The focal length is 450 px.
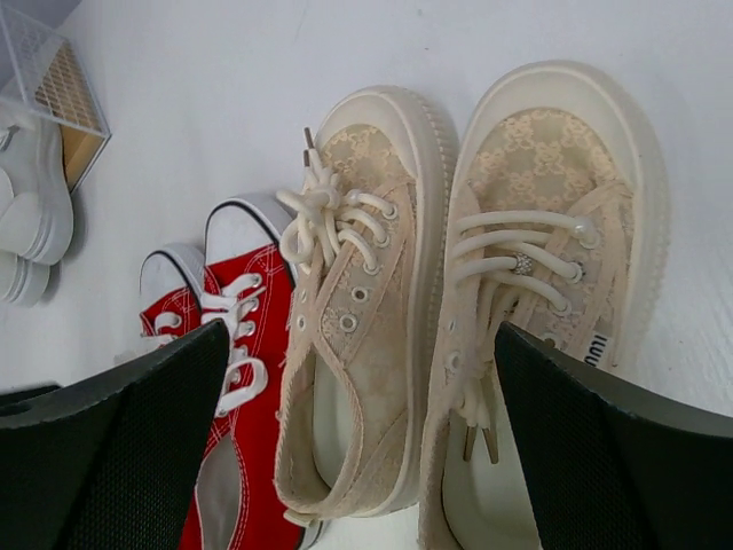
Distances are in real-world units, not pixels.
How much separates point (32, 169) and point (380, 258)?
454 millimetres

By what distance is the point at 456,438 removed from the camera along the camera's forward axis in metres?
0.208

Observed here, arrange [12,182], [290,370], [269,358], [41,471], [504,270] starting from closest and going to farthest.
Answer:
1. [41,471]
2. [504,270]
3. [290,370]
4. [269,358]
5. [12,182]

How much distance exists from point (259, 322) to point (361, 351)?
10.0cm

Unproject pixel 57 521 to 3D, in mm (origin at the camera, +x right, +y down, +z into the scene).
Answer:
(-52, 42, 75)

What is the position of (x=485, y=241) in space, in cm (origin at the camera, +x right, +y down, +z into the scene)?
(4.8, -1.4, 18.5)

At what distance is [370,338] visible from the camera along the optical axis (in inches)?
8.40

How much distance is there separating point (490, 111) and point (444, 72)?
0.290 feet

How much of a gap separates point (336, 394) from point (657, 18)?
0.849 feet

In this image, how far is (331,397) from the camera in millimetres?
261

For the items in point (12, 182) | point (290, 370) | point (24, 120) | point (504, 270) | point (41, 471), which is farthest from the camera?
point (24, 120)

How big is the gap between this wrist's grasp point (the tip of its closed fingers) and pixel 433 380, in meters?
0.055

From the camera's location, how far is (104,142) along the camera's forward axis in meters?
0.506

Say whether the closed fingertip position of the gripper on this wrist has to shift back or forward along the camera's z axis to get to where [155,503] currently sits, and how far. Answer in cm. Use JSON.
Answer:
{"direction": "back", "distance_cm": 4.6}

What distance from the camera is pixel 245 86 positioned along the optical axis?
0.385 metres

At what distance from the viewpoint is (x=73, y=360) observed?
1.634 ft

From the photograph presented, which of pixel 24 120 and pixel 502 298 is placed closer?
pixel 502 298

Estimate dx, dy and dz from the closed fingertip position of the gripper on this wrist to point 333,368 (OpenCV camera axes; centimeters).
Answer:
(-1.3, 2.5, 5.8)

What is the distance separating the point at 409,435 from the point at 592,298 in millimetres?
107

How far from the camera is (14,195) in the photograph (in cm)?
45.6

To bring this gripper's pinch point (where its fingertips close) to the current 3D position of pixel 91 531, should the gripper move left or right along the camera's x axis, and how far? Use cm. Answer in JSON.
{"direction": "left", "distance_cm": 4.9}

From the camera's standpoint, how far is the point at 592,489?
81 mm

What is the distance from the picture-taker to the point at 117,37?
0.517m

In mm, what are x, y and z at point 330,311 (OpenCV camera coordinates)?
(-18, 17, 211)

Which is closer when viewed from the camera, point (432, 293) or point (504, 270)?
point (504, 270)

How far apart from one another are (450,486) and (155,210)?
37.7 cm

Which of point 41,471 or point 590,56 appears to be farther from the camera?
point 590,56
